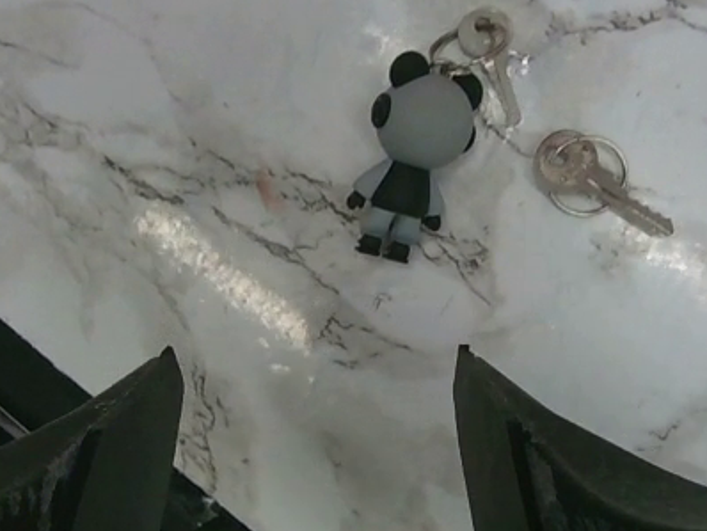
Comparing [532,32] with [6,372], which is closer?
[532,32]

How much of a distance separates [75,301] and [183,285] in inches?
1.53

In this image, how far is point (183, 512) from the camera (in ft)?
0.750

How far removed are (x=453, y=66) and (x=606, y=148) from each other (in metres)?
0.050

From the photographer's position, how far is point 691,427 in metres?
0.202

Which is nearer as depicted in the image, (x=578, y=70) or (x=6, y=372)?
(x=578, y=70)

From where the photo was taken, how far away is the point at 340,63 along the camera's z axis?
0.213m

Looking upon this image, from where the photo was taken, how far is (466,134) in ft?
0.638

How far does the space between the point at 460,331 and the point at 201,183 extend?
0.093m

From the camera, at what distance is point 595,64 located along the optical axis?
20.2cm

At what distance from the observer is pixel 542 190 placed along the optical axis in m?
0.206

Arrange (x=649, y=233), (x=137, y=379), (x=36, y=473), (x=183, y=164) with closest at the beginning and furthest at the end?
(x=36, y=473) → (x=137, y=379) → (x=649, y=233) → (x=183, y=164)

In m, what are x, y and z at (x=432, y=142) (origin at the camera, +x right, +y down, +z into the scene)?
(0.021, -0.033, 0.191)

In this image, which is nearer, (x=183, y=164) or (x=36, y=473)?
(x=36, y=473)

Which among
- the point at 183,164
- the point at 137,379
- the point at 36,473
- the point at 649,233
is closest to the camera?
the point at 36,473

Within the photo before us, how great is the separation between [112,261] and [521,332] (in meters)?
0.132

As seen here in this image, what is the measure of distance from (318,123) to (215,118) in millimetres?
33

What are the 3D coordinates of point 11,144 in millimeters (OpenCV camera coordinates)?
(-114, -40, 231)

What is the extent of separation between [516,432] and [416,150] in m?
0.108

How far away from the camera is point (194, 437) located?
226 mm

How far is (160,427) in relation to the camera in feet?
0.432

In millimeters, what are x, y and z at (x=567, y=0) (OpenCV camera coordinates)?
(61, -76, 202)

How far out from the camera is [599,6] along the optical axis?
0.201 meters
